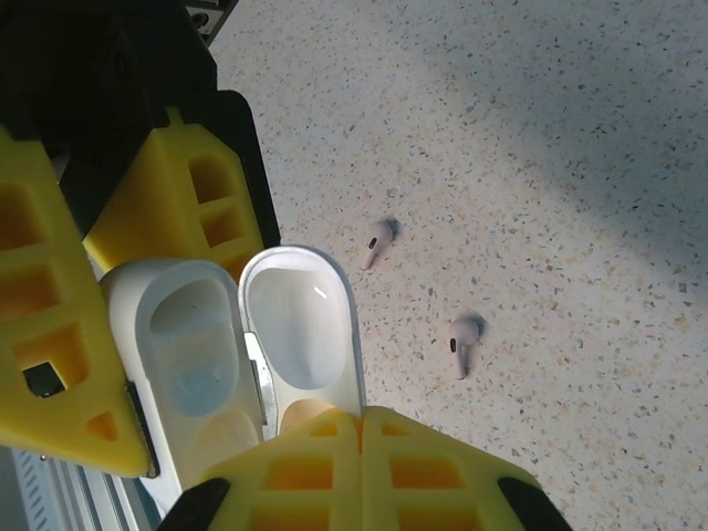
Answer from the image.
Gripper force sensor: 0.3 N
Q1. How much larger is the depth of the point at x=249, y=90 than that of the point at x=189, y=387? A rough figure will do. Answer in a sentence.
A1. Compared with the point at x=189, y=387, the point at x=249, y=90 is farther from the lens by 30 centimetres.

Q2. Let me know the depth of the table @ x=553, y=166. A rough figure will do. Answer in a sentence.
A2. Looking through the camera, the table @ x=553, y=166 is about 24 centimetres away.

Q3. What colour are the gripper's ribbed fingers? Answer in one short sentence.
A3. The gripper's fingers are yellow.

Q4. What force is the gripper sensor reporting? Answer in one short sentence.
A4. The gripper force sensor reports 0.3 N.

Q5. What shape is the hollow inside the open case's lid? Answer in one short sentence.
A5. The hollow inside the lid is a rounded oval.

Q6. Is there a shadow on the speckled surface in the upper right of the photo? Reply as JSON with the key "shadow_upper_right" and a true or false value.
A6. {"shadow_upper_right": true}

